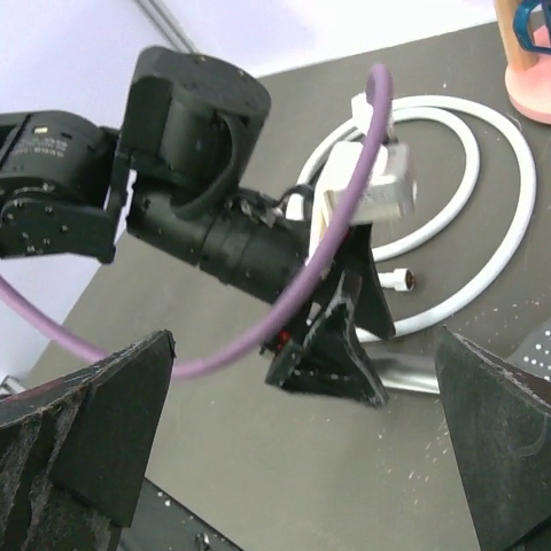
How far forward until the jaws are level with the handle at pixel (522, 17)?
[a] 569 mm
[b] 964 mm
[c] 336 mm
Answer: [c]
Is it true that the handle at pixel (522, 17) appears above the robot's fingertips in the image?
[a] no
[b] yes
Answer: [b]
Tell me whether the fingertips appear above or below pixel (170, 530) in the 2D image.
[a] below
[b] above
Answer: [b]
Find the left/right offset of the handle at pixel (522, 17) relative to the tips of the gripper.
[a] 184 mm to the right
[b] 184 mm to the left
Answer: [a]
